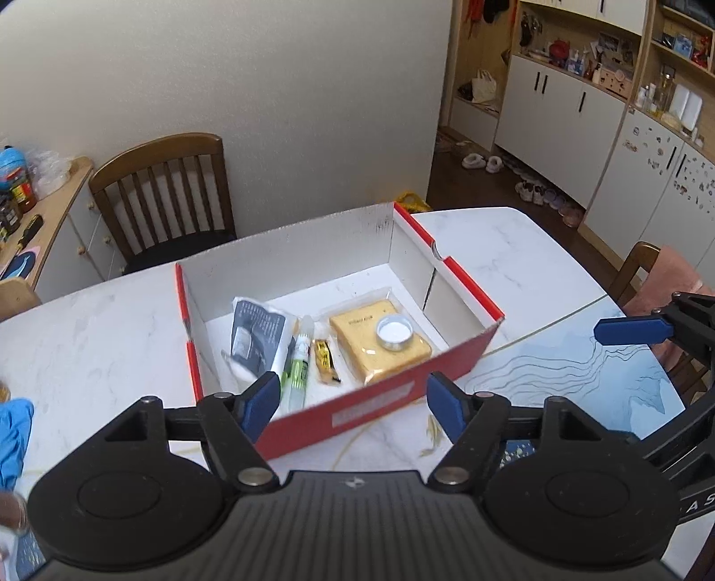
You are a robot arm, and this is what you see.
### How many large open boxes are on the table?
There is one large open box on the table.

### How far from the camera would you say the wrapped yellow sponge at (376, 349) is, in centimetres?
About 35.4 centimetres.

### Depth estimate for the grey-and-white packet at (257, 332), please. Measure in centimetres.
About 34.8 centimetres.

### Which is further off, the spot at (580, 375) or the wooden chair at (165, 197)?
The wooden chair.

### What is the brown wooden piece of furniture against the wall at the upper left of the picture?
Chair

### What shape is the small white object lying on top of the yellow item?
It is round.

